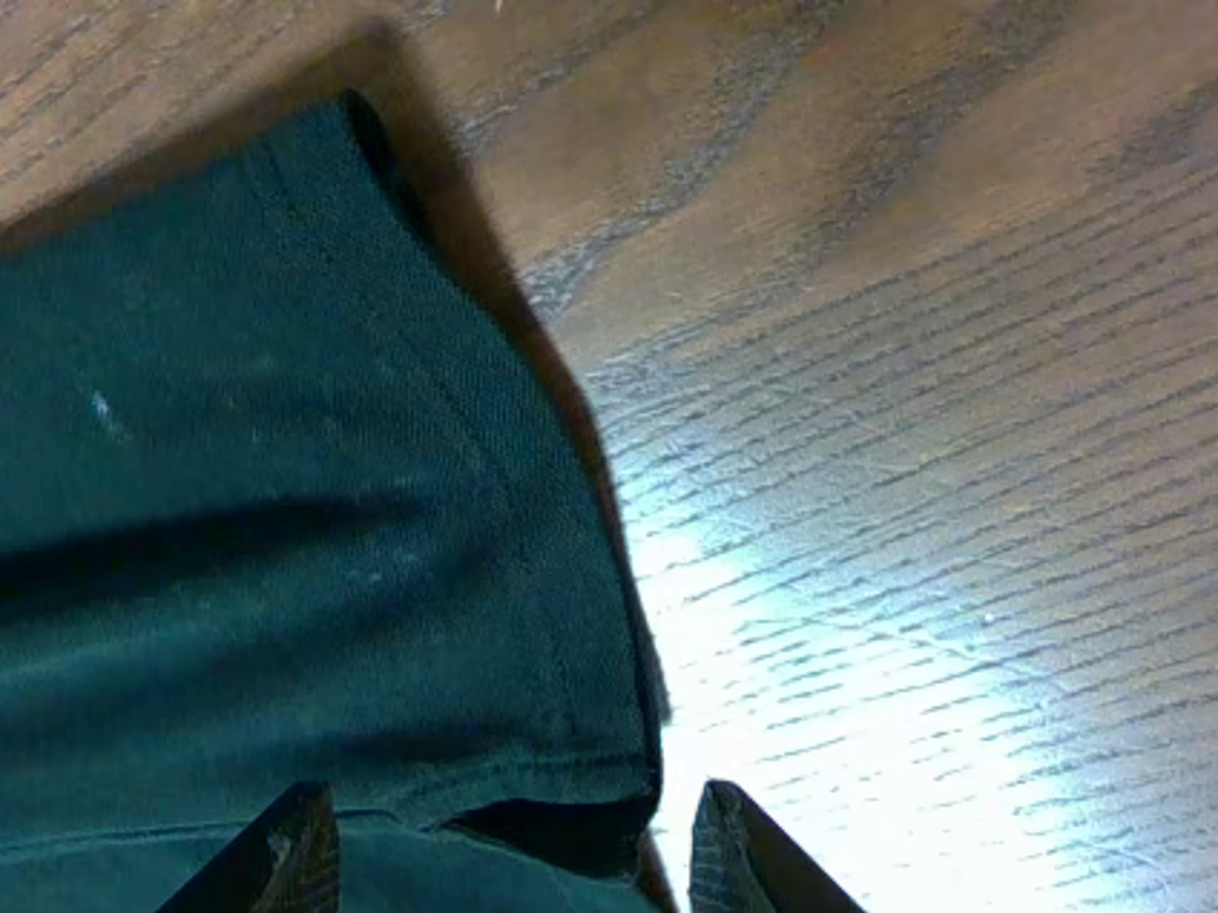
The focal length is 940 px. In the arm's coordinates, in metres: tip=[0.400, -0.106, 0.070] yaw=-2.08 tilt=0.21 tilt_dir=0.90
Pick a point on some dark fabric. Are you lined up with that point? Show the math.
Dark fabric: at (127, 555)
Where the gripper would land: (609, 542)
Offset right in the picture ≈ -0.099 m
Offset up in the picture ≈ -0.013 m
Picture right, in the arm's axes = (cos(yaw), sin(yaw)) = (cos(-2.08), sin(-2.08)) = (-0.487, -0.873)
Picture up, in the arm's axes = (-sin(yaw), cos(yaw)) = (0.873, -0.487)
Move = offset right * picture right + offset up * picture up = -0.099 * (-0.487, -0.873) + (-0.013) * (0.873, -0.487) = (0.037, 0.093) m
Goal = tip + move = (0.400, -0.106) + (0.037, 0.093) = (0.437, -0.013) m
Length of the move = sqrt(0.037^2 + 0.093^2) = 0.100 m
Lined up (within 0.02 m)? 0.100 >= 0.02, so no
